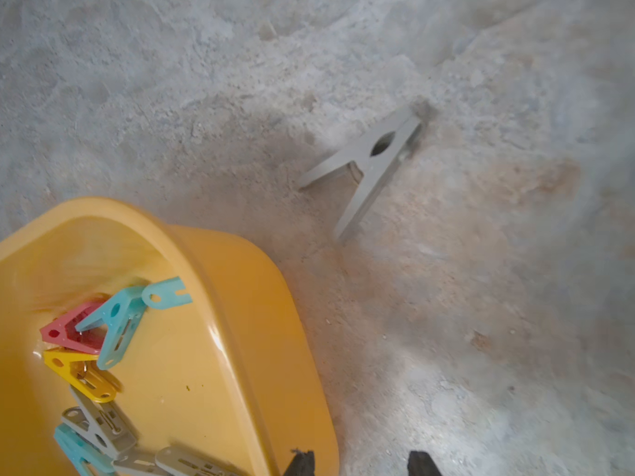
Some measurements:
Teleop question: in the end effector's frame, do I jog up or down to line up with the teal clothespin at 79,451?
Down.
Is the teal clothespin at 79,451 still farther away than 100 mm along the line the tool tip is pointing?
No.
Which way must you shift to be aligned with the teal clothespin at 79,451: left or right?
left
